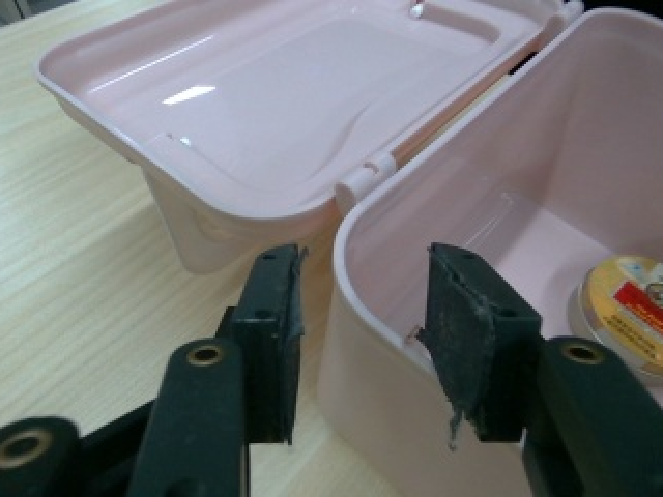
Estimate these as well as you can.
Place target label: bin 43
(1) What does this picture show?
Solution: A black two-fingered gripper is positioned around the rim of an open pale pink plastic box on a light wooden table, with a round yellow and red item inside the box.
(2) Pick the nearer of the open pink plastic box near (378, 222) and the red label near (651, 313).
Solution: The open pink plastic box.
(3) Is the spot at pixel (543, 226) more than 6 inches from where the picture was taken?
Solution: Yes.
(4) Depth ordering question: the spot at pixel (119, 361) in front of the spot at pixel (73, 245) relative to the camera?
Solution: Yes.
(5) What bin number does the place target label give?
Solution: Bin 43
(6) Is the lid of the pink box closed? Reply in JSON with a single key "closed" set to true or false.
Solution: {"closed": false}
